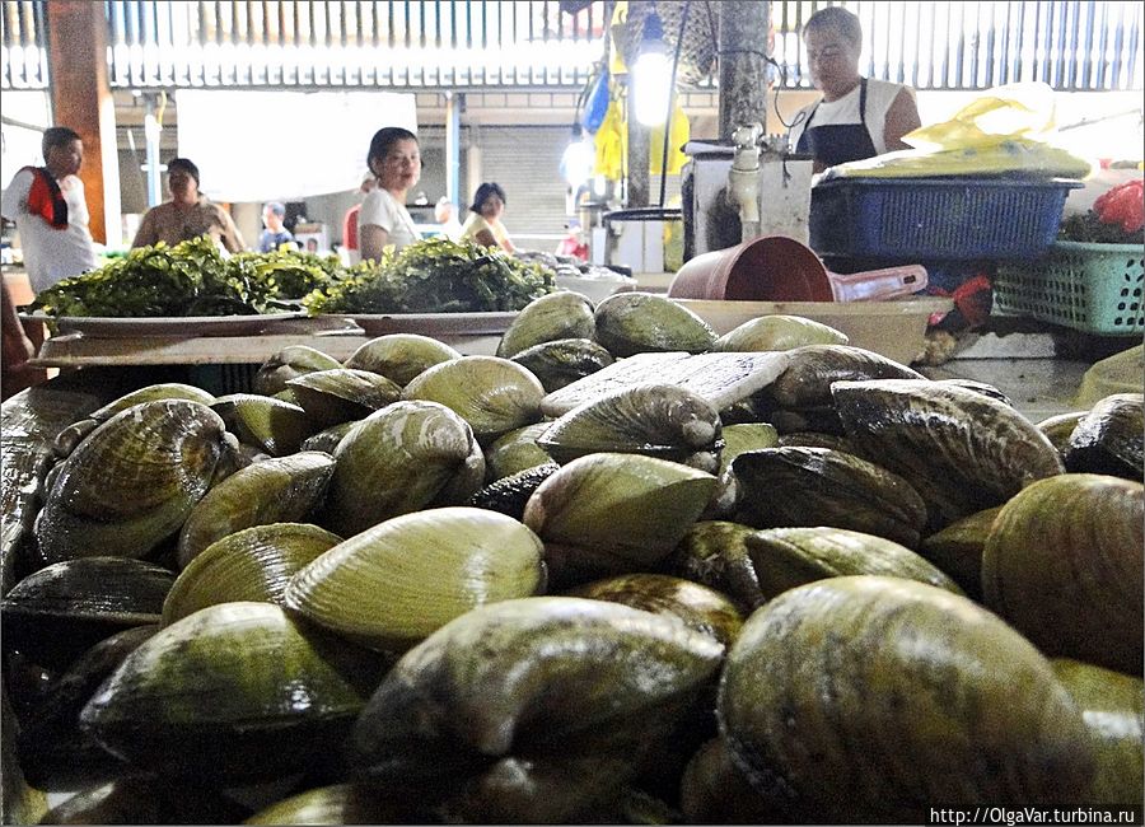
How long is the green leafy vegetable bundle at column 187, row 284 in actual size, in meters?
Around 0.422 meters, longest side.
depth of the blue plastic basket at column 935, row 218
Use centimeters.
It's about 211.1 centimeters away.
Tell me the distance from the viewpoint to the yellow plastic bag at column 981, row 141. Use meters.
The depth is 2.082 meters.
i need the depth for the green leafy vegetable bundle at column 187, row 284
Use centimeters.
The depth is 198.1 centimeters.
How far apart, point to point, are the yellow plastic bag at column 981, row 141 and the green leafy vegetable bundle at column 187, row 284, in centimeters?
Roughly 115.4 centimeters in a straight line.
